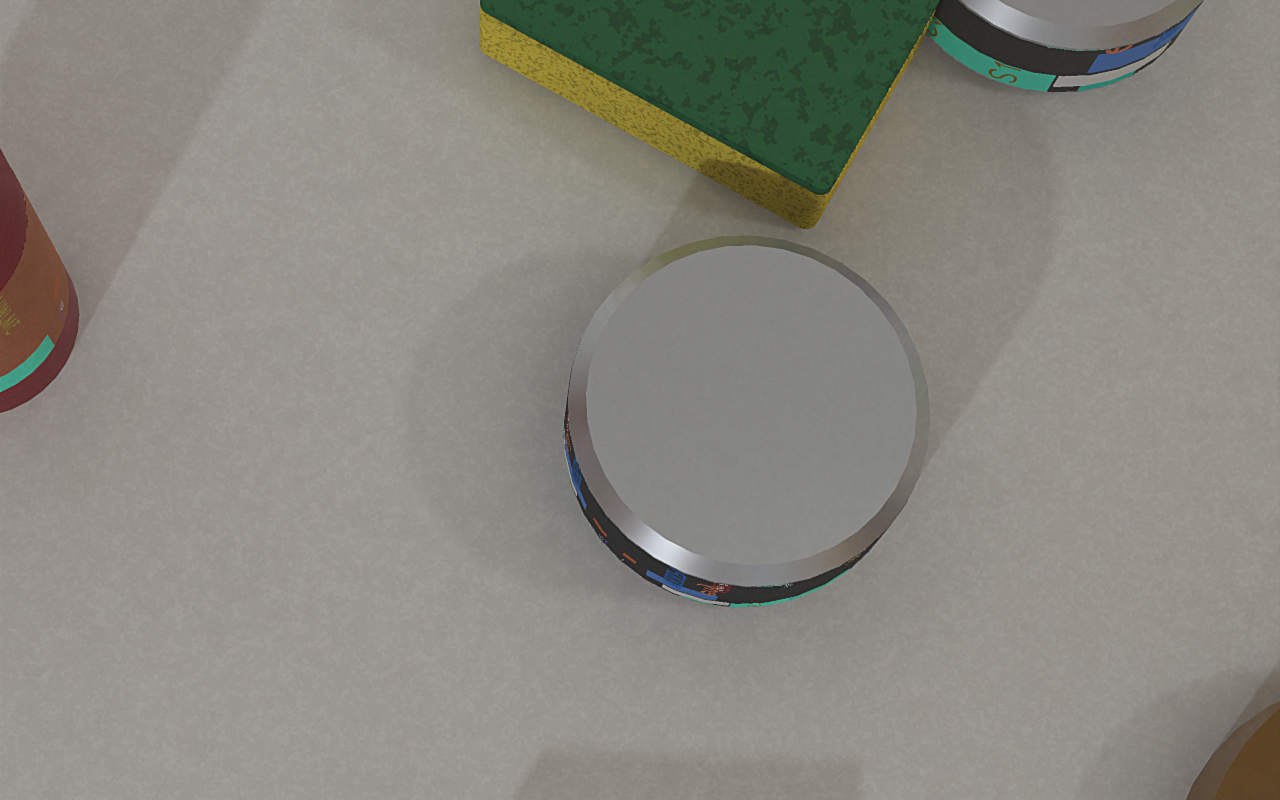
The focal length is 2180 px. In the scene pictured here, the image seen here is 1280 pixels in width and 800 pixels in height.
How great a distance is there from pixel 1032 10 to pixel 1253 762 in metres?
0.188

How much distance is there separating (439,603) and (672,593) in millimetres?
56

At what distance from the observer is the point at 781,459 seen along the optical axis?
501 millimetres

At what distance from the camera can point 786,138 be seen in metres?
0.528

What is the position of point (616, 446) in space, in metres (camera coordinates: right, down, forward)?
(-0.005, 0.011, 0.499)

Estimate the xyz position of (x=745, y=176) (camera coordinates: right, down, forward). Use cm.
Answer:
(2.6, -5.6, 54.2)

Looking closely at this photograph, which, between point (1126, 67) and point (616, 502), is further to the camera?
point (1126, 67)

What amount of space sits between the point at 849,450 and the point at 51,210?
20.7cm

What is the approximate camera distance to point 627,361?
0.505m

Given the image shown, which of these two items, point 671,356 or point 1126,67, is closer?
point 671,356

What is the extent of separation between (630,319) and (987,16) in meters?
0.121

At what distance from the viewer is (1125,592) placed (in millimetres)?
535

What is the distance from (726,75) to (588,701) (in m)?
0.155

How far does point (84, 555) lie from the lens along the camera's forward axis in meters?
0.519

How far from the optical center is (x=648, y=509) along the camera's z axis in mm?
496

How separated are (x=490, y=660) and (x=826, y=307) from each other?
0.379ft

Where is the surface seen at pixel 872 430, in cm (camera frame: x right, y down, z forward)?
(5.4, 0.7, 50.5)

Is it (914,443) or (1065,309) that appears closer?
(914,443)

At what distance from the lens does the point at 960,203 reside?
560 mm

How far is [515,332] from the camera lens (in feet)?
1.777

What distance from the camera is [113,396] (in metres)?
0.530
